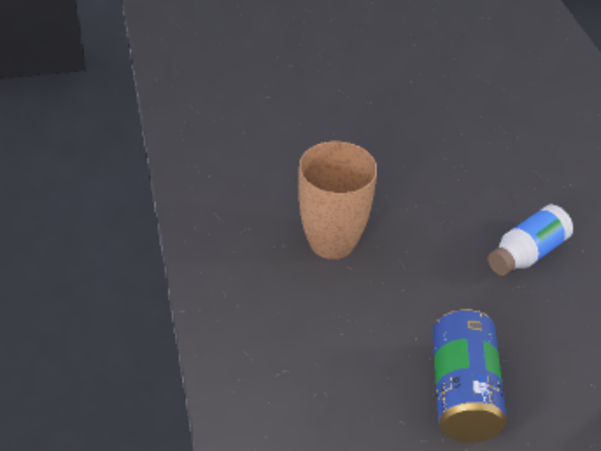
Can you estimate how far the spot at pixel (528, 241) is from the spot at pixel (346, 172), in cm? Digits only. 22.5
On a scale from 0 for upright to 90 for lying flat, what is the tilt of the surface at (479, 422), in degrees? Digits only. 0
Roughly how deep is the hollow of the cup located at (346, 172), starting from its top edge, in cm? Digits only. 11.5
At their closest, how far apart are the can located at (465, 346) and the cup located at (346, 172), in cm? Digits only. 14.3
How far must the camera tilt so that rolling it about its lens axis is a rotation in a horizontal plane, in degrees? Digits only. 44
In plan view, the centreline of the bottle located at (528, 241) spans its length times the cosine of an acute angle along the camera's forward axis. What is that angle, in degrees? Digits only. 48
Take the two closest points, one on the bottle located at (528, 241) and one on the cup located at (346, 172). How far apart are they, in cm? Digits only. 14.6
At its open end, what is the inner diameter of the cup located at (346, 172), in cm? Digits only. 8.3
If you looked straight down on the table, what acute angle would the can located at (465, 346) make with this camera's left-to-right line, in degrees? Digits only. 87
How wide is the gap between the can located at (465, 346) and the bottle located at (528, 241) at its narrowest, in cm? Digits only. 9.6
